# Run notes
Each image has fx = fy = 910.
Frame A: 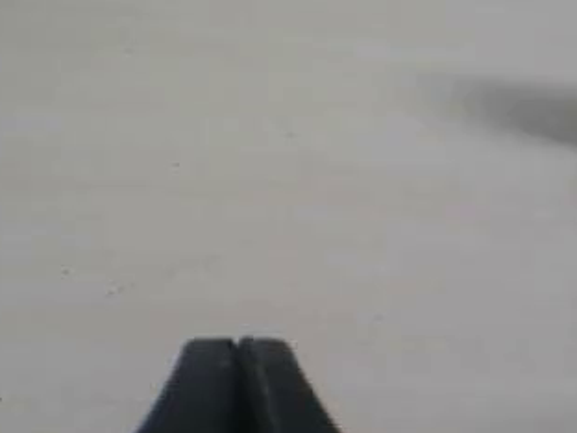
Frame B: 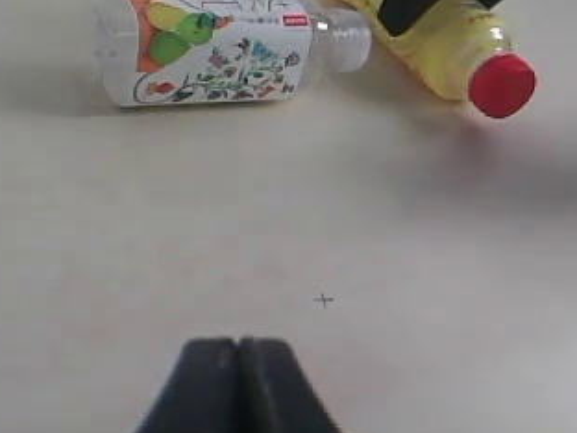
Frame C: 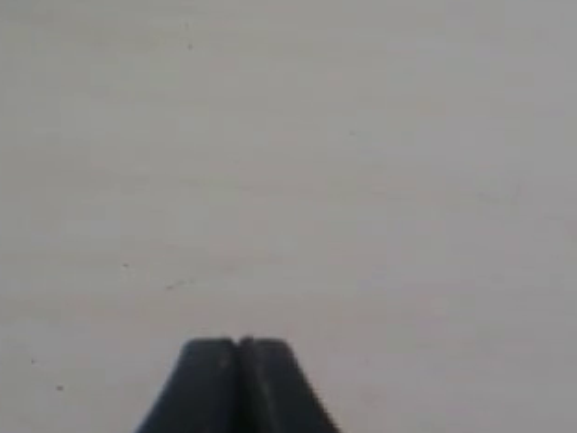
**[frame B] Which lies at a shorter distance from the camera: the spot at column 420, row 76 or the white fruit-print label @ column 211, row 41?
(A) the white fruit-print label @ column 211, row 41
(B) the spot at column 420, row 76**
(A)

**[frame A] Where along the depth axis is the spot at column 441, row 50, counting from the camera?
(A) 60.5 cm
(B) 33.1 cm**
(A)

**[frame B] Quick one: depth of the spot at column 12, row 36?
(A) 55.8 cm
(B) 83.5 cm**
(A)

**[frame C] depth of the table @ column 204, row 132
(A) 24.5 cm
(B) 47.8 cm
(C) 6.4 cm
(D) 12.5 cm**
(B)

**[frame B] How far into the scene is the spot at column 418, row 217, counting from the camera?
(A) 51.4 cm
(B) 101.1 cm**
(A)

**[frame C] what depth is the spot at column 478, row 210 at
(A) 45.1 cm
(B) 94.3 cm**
(A)

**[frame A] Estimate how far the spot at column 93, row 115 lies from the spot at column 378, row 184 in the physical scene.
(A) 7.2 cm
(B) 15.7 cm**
(B)

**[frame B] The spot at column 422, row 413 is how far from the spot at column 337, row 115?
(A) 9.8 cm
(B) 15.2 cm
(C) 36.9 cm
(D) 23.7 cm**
(D)

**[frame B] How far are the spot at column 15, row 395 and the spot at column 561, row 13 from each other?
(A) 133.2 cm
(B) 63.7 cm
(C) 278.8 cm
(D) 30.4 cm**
(B)

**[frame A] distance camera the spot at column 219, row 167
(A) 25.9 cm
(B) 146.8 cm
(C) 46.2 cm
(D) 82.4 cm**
(C)

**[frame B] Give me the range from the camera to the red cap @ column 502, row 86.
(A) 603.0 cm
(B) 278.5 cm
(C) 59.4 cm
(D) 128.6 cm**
(C)

